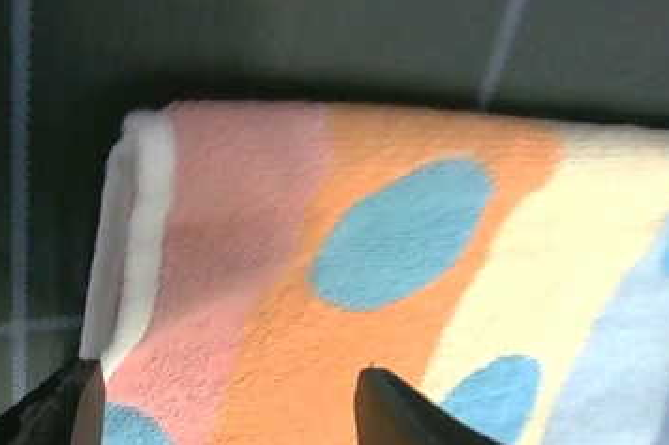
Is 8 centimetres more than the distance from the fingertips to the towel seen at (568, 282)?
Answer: nope
